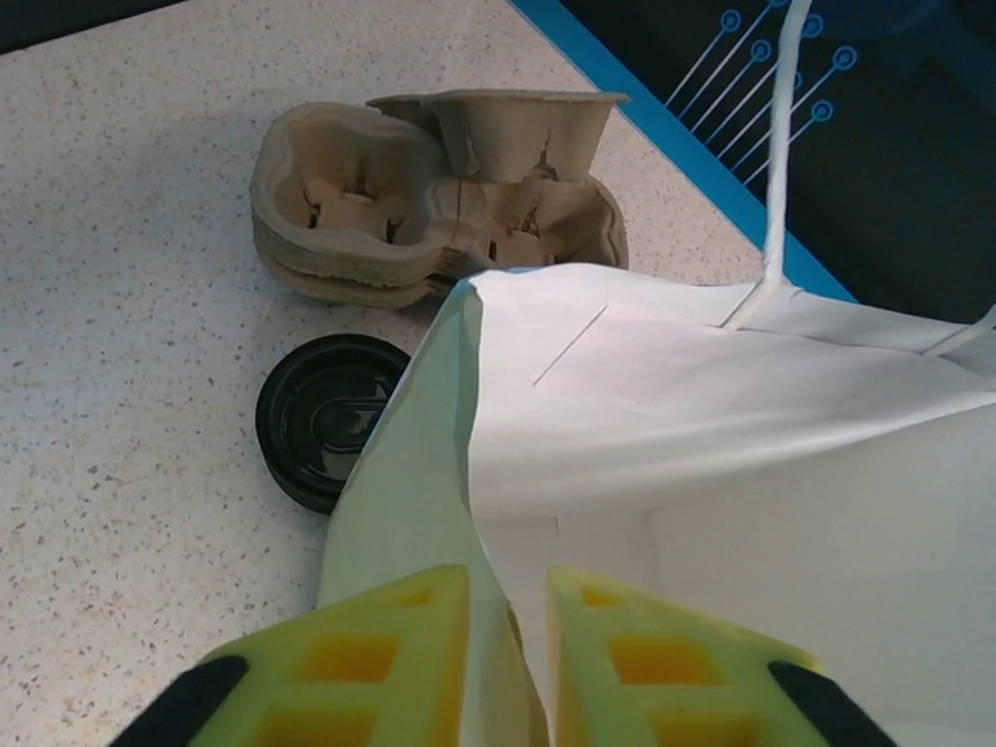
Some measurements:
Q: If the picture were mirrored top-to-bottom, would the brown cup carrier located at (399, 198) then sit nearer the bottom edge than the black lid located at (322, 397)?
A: yes
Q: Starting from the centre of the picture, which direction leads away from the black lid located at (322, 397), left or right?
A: right
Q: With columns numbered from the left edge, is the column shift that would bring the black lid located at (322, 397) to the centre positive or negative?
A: positive
